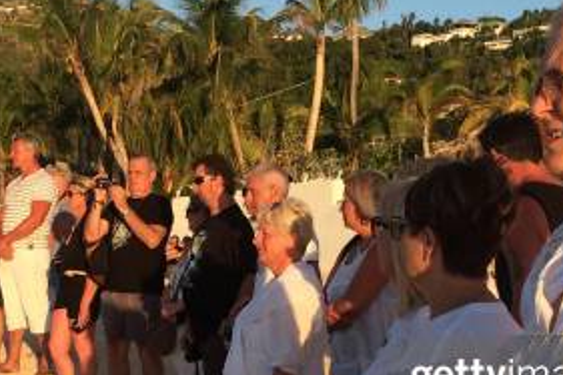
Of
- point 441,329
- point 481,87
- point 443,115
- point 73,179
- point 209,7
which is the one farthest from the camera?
point 481,87

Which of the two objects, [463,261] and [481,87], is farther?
[481,87]

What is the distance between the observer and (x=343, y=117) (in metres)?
31.5

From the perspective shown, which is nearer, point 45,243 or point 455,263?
point 455,263

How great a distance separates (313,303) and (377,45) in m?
61.4

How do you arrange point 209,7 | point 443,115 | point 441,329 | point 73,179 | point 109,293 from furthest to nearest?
1. point 443,115
2. point 209,7
3. point 73,179
4. point 109,293
5. point 441,329

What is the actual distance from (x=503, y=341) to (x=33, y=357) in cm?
734

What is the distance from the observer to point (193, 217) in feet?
20.2

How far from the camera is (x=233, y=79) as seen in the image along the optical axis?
30.1 meters

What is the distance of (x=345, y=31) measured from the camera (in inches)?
1107

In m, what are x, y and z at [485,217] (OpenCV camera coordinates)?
(0.45, 0.07, 2.15)

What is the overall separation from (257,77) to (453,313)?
29.9 m

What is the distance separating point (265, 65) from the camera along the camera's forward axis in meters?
31.8

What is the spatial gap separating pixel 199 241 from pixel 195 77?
2622 centimetres

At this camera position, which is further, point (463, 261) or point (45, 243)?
point (45, 243)

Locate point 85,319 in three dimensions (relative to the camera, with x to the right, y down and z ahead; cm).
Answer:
(-141, 95, 694)

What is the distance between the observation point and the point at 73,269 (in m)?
6.93

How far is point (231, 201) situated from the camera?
5.70 metres

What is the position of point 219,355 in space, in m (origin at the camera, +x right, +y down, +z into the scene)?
(-0.35, 0.95, 5.49)

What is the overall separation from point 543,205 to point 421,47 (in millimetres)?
67035

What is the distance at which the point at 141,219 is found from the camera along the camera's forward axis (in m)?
6.54

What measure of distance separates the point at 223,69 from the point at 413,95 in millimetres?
7455

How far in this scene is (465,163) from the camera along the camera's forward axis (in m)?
2.20
